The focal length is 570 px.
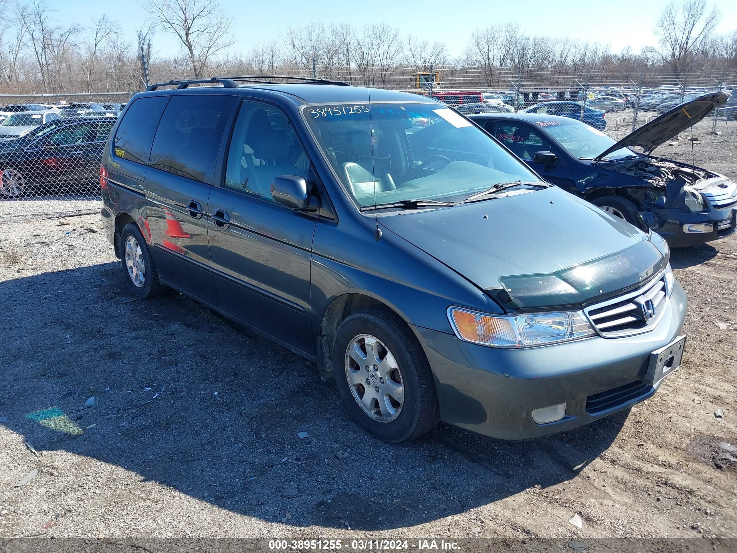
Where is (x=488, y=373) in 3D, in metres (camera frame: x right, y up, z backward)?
(0.57, -0.46, -2.71)

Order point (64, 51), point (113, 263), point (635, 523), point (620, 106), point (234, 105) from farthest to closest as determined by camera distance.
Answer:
point (64, 51), point (620, 106), point (113, 263), point (234, 105), point (635, 523)

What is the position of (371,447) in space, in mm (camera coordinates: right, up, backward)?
(16, -980, -3277)

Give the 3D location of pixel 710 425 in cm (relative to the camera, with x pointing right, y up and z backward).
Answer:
(203, -89, -340)

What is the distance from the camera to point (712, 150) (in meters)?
17.1

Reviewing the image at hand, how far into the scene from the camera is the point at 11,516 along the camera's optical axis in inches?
109

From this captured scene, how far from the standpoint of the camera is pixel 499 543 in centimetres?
255

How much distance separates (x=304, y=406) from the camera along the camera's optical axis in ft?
12.3

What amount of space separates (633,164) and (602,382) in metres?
5.15

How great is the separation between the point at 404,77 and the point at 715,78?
23.5 metres

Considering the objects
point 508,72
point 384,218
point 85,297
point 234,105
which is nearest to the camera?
point 384,218

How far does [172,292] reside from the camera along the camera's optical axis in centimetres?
579

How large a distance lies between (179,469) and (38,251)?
5.88 meters

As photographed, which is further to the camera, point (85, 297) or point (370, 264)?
point (85, 297)

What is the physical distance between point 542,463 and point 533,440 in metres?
0.16

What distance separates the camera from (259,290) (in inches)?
155

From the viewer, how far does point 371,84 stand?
17.3 meters

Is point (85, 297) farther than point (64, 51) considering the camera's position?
No

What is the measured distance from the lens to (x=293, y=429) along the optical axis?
347 cm

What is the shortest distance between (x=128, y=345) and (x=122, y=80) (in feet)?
86.2

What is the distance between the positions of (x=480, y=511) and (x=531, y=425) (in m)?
0.48

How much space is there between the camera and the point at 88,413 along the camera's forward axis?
3.72 metres
